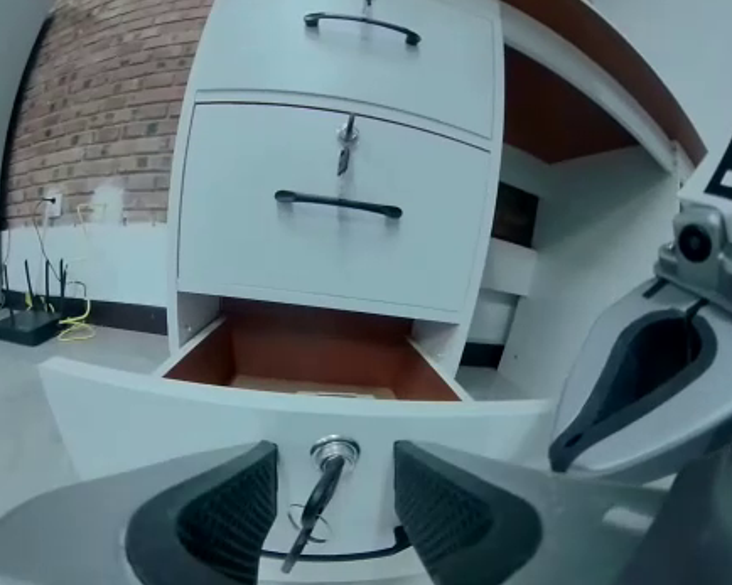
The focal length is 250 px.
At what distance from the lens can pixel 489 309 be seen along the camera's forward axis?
84.7 cm

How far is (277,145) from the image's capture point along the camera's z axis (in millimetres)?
213

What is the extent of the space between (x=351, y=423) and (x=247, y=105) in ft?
0.905

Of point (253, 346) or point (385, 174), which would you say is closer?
point (385, 174)

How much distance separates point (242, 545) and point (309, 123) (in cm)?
28.9

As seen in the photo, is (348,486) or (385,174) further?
(385,174)

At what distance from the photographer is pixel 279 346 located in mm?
374

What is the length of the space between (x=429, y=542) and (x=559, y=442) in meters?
0.064

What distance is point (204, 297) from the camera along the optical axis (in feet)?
0.918

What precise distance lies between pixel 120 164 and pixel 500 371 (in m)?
1.499

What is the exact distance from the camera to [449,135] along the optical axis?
0.239 m

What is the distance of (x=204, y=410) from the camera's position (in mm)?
85

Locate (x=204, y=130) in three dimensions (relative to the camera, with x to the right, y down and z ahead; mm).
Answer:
(-148, -159, 197)

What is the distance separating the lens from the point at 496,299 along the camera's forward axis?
2.763ft

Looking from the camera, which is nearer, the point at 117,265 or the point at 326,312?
the point at 326,312

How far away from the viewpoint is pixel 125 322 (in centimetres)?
63.1

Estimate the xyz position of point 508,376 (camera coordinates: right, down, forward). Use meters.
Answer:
(0.497, 0.280, 0.802)
